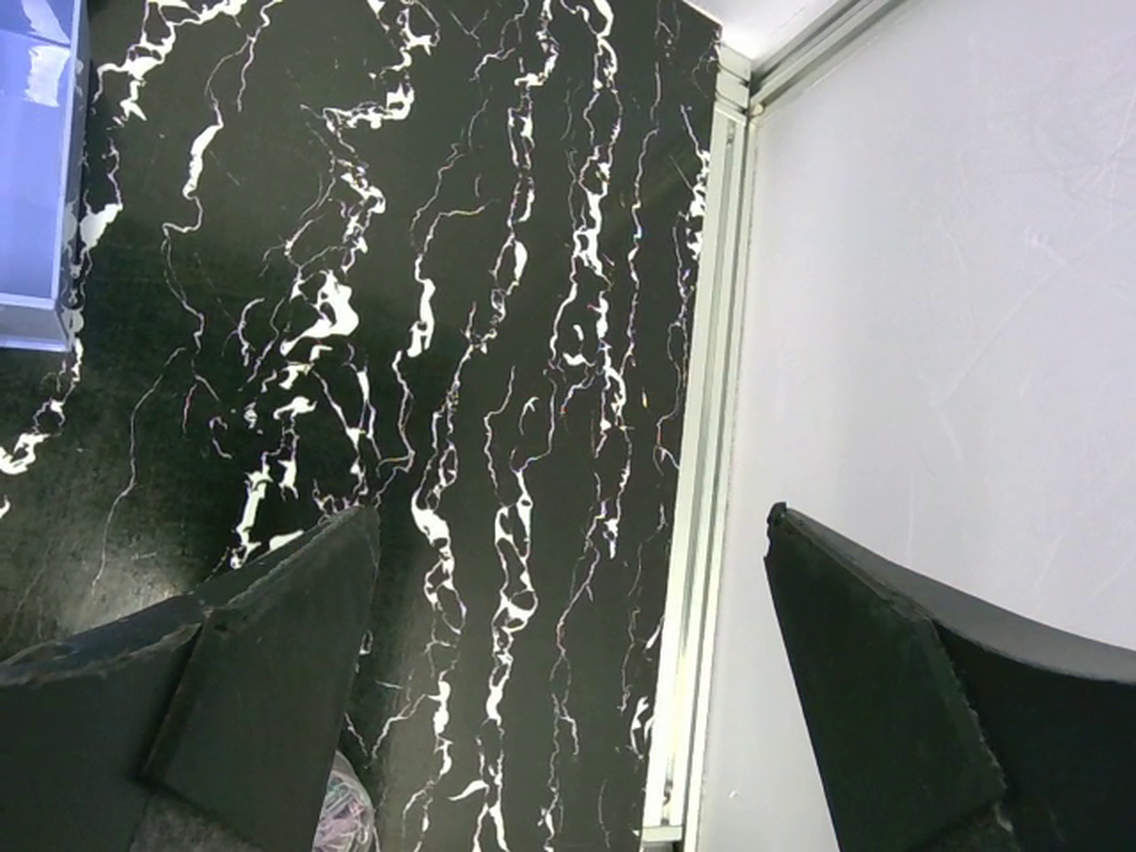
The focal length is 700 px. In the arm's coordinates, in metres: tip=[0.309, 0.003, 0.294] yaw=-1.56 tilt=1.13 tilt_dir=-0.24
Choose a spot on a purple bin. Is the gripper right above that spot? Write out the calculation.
Purple bin: pixel (45, 54)
Spot straight below the gripper: (343, 556)
Offset right in the picture ≈ -0.167 m
Offset up in the picture ≈ 0.255 m
Picture right, in the arm's axes = (cos(yaw), sin(yaw)) = (cos(-1.56), sin(-1.56)) = (0.011, -1.000)
Picture up, in the arm's axes = (-sin(yaw), cos(yaw)) = (1.000, 0.011)
Move = offset right · picture right + offset up · picture up = -0.167 · (0.011, -1.000) + 0.255 · (1.000, 0.011) = (0.253, 0.170) m
Target = tip + move = (0.309, 0.003) + (0.253, 0.170) = (0.562, 0.173) m
Distance to move = √(0.253² + 0.170²) = 0.305 m
Lined up (within 0.02 m)? 0.305 ≥ 0.02, so no
